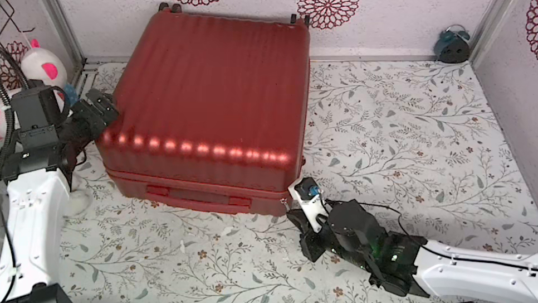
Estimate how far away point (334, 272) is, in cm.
85.3
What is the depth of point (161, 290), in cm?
82.9
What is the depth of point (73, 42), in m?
1.205
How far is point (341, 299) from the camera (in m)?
0.821
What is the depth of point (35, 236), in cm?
46.6
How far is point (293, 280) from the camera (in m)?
0.842
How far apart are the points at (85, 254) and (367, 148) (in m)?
0.694
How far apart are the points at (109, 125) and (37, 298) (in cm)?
36.2
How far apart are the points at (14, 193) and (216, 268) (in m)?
0.464
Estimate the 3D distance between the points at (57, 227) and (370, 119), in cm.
82.0
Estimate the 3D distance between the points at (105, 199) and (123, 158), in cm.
22.8
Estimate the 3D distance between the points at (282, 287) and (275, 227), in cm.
12.3
